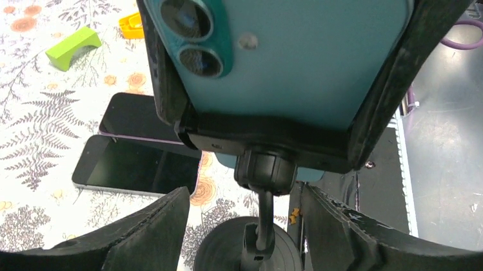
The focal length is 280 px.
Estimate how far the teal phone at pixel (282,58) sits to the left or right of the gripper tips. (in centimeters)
right: 1.3 cm
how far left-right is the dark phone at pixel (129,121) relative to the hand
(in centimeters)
left: 15.4 cm
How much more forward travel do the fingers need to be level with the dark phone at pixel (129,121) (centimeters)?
18.8 cm
